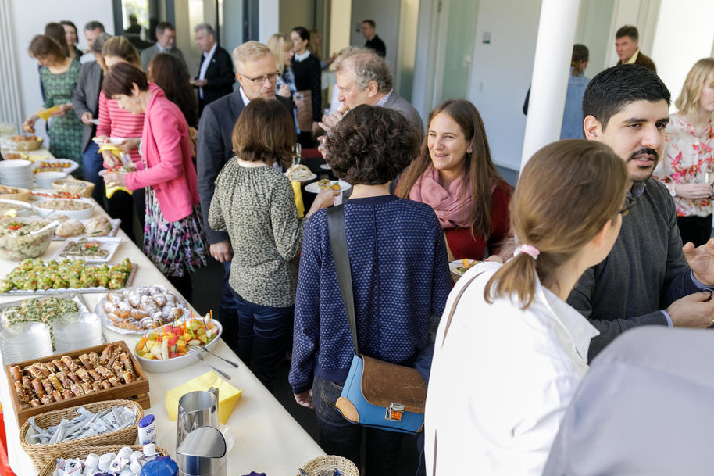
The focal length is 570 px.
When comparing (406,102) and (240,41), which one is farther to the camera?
(240,41)

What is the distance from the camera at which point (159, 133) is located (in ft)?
9.31

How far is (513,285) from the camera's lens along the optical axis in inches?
36.3

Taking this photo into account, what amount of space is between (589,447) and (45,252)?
9.21ft

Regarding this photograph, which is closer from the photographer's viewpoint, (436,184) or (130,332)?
(130,332)

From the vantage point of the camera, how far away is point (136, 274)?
8.32ft

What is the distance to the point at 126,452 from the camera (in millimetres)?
1292

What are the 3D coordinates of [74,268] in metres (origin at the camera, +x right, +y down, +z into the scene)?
(-1.20, 0.13, 2.42)

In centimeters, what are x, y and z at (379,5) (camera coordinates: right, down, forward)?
(40, -416, 1008)

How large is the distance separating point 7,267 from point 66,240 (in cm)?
32

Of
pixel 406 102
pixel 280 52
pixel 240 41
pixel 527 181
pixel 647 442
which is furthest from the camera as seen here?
pixel 240 41

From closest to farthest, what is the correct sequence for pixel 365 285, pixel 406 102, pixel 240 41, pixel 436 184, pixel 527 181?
pixel 527 181 < pixel 365 285 < pixel 436 184 < pixel 406 102 < pixel 240 41

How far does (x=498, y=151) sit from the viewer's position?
27.1 ft

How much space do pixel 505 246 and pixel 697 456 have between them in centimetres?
189

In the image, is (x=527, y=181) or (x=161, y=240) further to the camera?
(x=161, y=240)

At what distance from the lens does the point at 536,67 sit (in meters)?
2.23

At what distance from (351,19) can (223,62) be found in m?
4.77

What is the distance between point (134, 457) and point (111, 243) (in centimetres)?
177

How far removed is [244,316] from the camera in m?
2.54

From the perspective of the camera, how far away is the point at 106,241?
285 cm

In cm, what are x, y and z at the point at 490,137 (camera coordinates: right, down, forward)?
(196, -147, 825)

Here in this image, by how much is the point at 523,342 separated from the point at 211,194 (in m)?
2.16

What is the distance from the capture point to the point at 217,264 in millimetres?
4507
